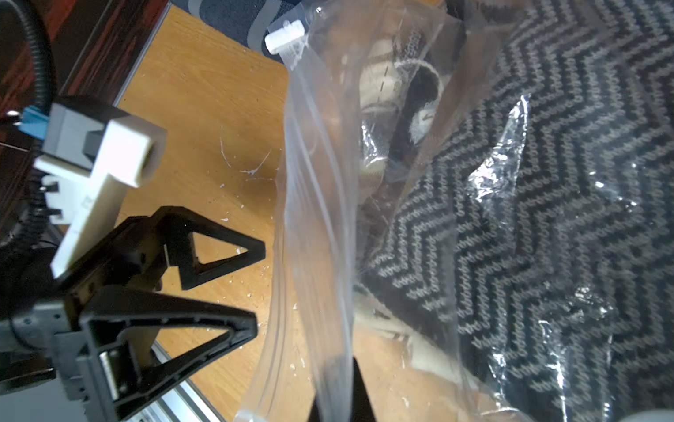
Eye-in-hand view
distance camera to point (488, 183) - 186 millimeters.
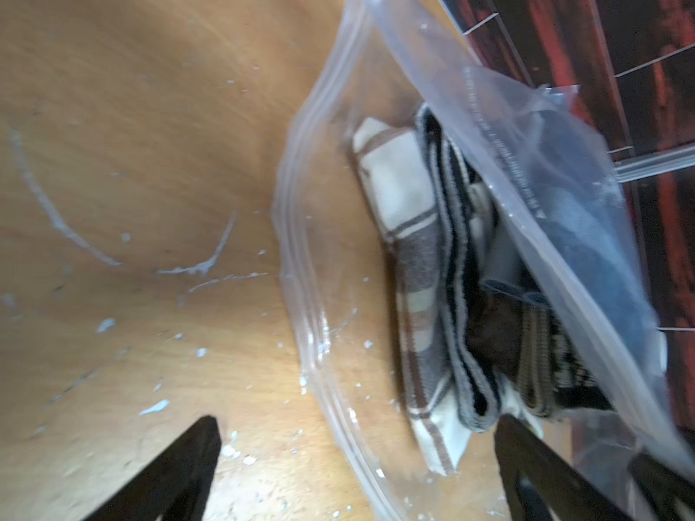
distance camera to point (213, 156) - 182 millimeters.
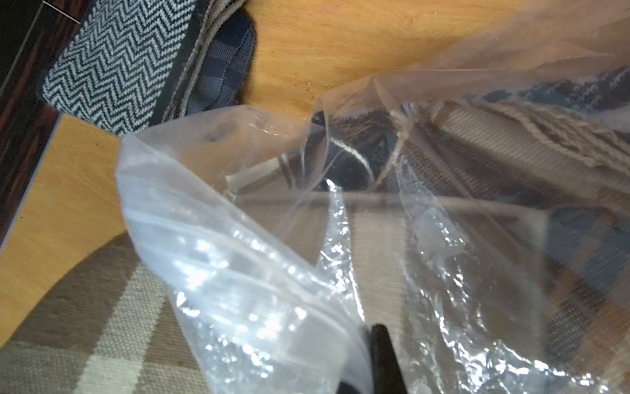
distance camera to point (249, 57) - 360 millimeters.
